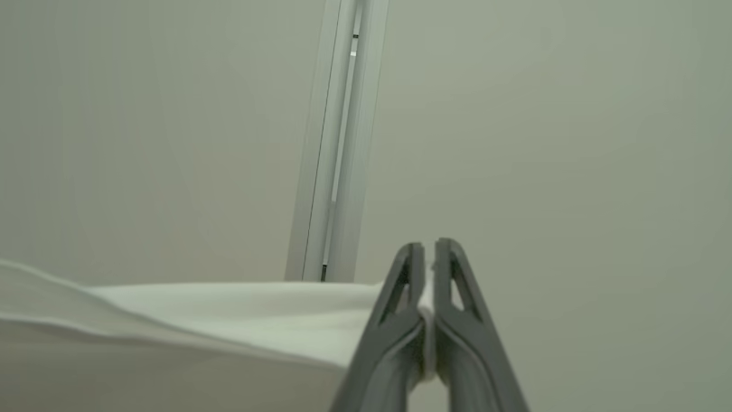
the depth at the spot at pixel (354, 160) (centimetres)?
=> 46.6 centimetres
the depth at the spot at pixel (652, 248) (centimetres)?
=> 40.0 centimetres
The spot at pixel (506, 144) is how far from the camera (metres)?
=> 0.437 metres
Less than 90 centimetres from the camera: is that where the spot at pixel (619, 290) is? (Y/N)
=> Y
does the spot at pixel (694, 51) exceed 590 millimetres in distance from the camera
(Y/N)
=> N
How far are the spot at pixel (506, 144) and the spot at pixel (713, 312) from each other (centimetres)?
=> 25.9 centimetres
